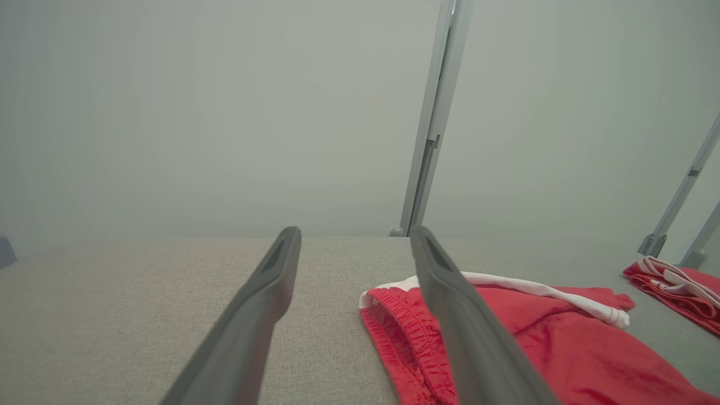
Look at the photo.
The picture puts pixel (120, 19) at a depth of 46.7 centimeters.
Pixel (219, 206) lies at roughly 64.4 centimeters from the camera.
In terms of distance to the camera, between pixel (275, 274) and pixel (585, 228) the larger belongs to pixel (585, 228).
